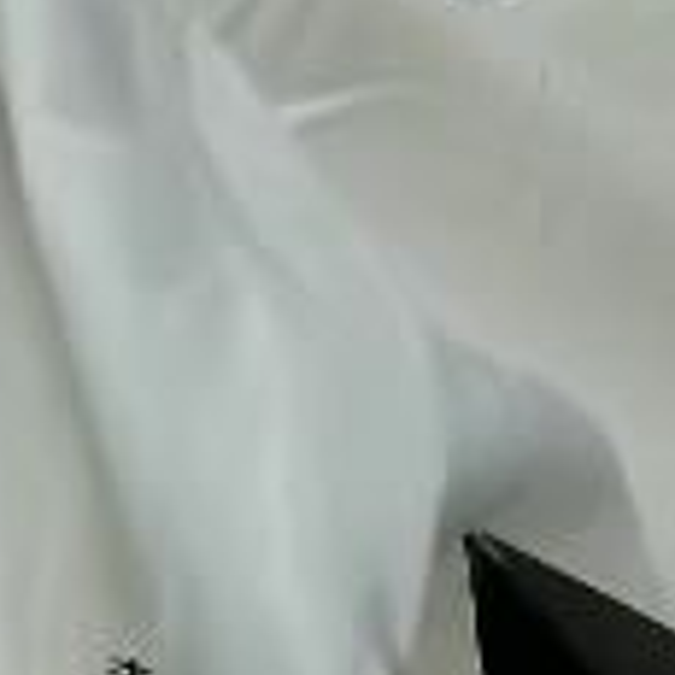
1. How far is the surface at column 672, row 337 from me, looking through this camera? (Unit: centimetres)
38.1 centimetres
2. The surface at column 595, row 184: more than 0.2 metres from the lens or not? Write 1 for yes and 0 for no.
1
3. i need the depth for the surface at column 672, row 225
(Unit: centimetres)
39.5 centimetres
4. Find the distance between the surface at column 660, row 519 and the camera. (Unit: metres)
0.356 metres
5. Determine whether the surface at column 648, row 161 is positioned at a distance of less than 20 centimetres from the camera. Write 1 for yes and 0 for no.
0
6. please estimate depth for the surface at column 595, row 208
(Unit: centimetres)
40.2 centimetres
